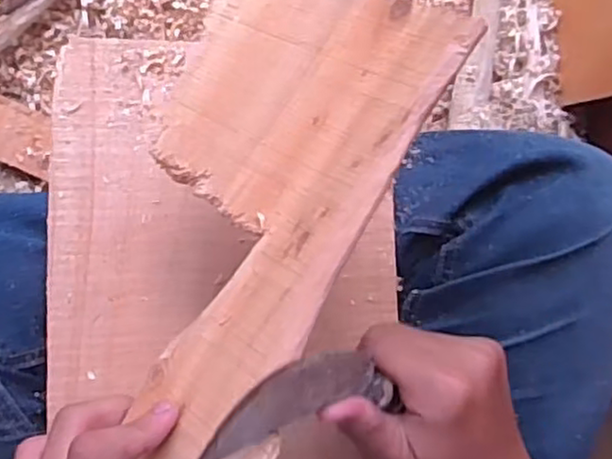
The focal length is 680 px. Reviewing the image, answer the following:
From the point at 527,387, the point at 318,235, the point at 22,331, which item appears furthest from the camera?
the point at 527,387

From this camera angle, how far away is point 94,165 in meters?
0.38

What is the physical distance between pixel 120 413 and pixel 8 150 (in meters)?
0.32

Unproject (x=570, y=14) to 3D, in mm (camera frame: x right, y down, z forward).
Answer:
(218, -176, 574)

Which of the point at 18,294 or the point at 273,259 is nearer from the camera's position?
the point at 273,259

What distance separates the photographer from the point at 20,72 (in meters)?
0.54

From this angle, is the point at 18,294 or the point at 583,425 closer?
the point at 18,294

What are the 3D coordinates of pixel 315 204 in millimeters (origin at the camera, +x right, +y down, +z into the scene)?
(4, -9, 267)

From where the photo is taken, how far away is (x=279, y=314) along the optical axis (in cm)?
26.6

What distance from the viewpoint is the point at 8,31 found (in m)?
0.52

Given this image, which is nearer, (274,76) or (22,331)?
(274,76)

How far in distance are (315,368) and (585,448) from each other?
0.846 feet

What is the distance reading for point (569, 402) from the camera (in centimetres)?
42.2

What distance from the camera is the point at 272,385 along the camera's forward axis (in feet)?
0.82

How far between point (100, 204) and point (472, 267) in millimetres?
219

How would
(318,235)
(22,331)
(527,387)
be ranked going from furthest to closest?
(527,387), (22,331), (318,235)

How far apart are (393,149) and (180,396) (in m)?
0.13

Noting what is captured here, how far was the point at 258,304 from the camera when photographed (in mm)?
270

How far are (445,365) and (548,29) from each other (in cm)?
40.0

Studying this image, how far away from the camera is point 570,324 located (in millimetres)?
410

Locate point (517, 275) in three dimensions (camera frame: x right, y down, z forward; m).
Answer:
(0.124, 0.028, 0.404)

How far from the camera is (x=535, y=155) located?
41.0 cm

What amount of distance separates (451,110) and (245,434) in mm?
413
